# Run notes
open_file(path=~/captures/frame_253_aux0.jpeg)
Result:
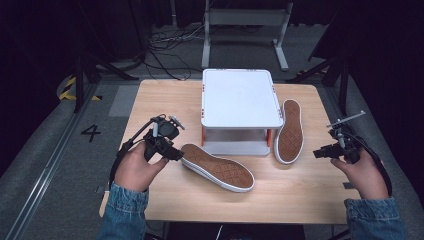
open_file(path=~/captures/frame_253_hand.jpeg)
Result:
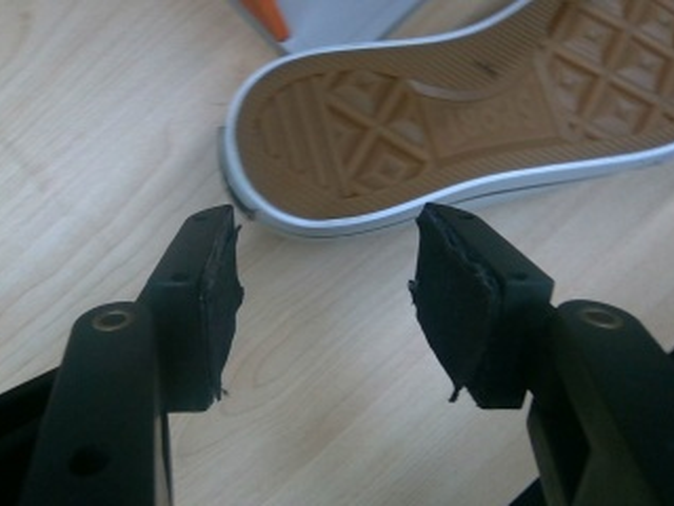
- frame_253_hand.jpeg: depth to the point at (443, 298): 10cm
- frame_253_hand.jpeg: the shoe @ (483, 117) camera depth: 18cm
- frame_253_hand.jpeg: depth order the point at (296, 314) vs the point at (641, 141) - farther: The point at (296, 314)
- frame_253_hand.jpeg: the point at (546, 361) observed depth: 8cm
